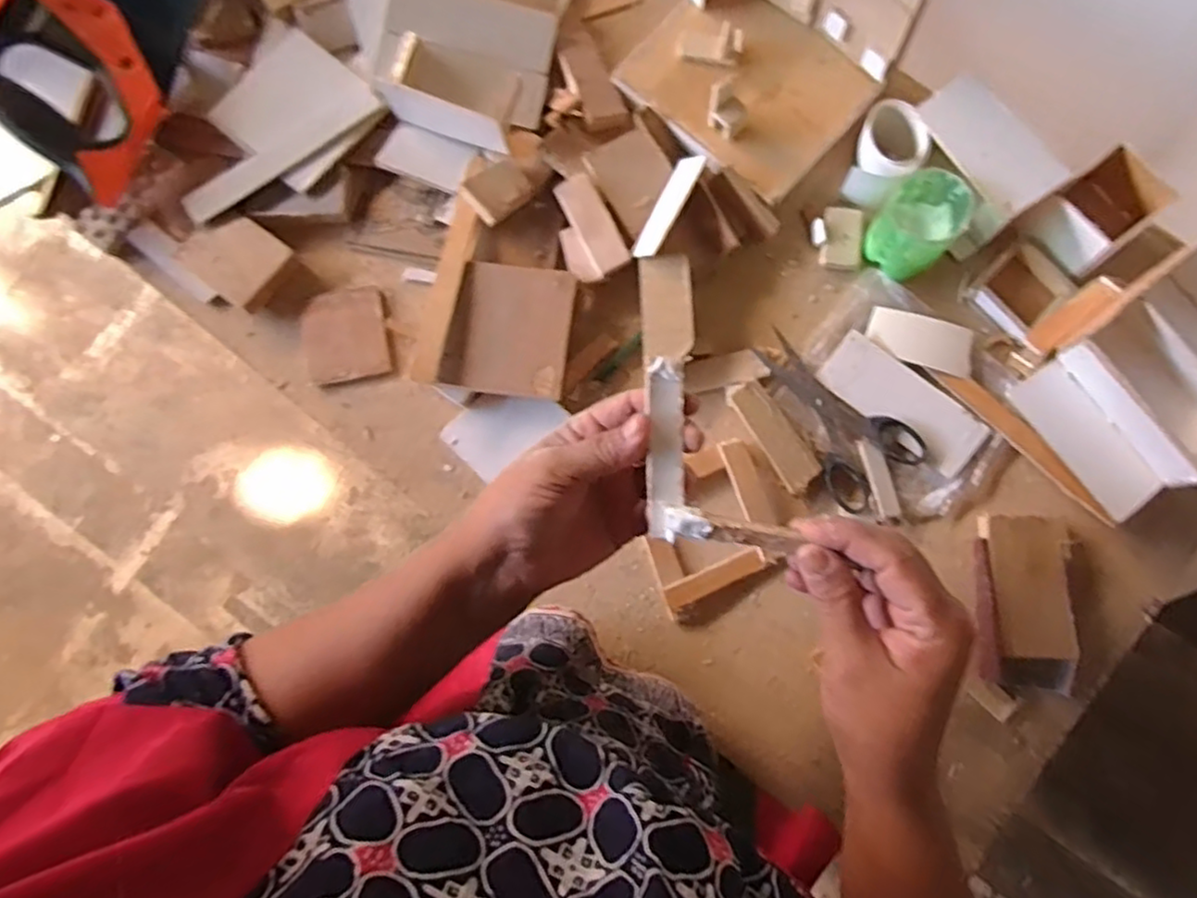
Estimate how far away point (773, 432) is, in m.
0.512
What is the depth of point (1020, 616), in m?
0.487
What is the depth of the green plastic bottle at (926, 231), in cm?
50.9
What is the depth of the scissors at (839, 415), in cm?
52.3
